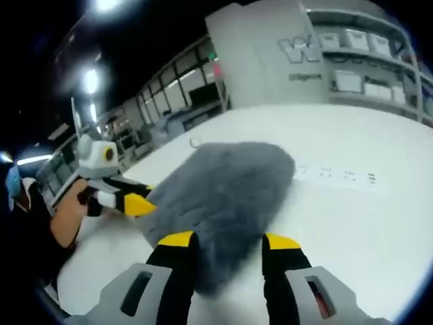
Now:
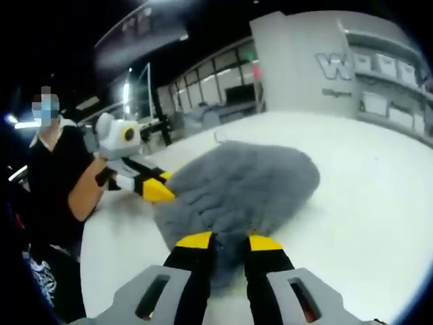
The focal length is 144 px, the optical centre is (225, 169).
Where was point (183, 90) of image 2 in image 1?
[149, 100]
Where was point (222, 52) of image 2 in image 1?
[182, 55]
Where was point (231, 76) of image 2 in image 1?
[193, 78]
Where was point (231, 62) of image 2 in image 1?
[192, 64]
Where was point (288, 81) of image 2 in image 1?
[251, 73]
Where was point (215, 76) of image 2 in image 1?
[178, 80]
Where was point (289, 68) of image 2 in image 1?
[251, 60]
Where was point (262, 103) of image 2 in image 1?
[226, 101]
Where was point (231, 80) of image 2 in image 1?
[194, 83]
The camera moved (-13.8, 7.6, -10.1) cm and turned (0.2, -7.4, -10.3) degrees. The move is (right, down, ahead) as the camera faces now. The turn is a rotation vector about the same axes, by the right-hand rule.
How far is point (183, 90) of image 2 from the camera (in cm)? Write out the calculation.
Same point in image 1: (149, 100)
Lens distortion: too large to triangulate
Estimated depth ≈ 493.2 cm
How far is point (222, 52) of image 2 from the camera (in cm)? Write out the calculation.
Same point in image 1: (182, 55)
Lens distortion: too large to triangulate
Estimated depth ≈ 314.5 cm
